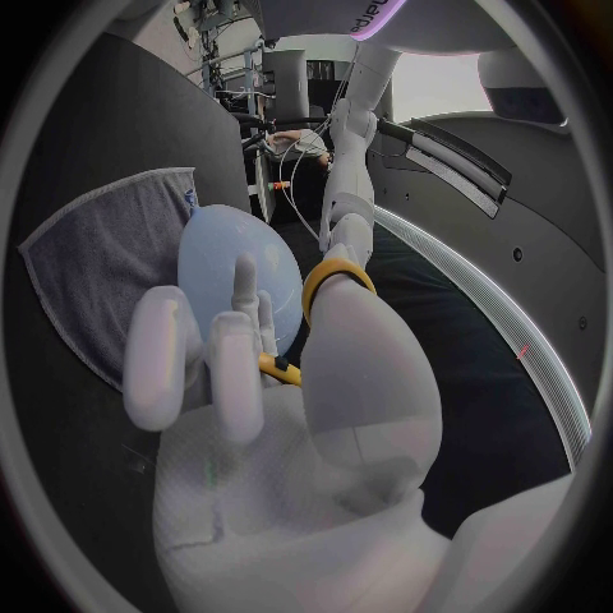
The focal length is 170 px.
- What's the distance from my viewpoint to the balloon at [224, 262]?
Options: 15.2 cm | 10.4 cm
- 15.2 cm
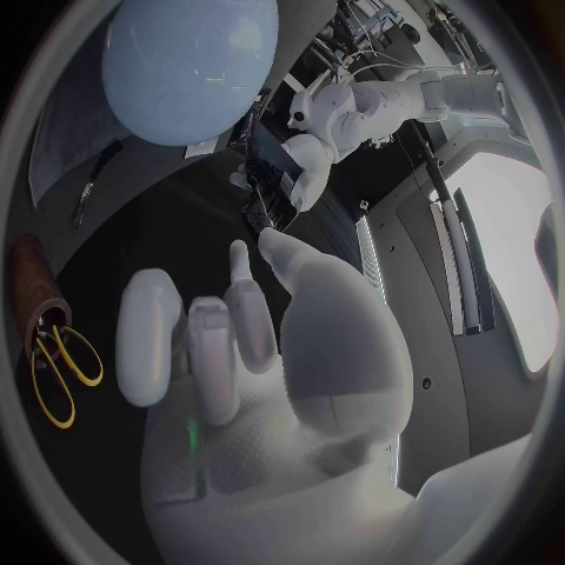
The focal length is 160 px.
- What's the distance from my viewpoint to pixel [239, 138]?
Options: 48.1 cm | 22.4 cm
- 48.1 cm
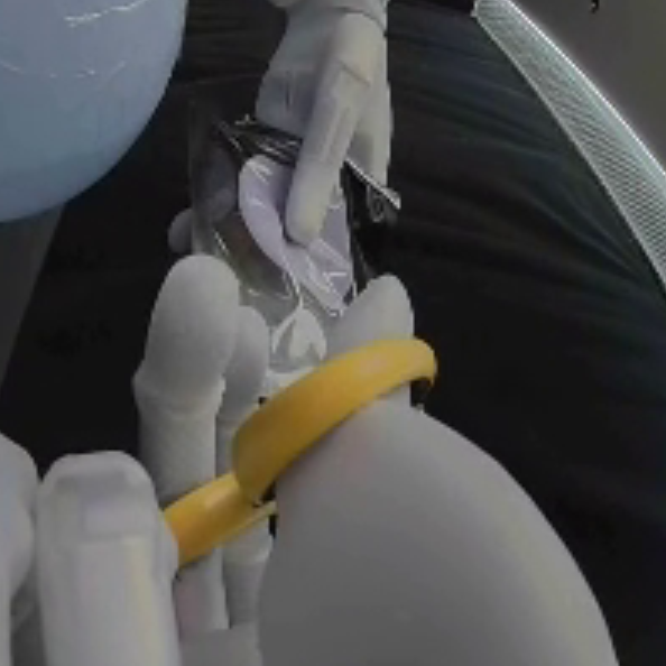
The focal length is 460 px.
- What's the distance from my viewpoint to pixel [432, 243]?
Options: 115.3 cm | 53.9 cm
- 115.3 cm
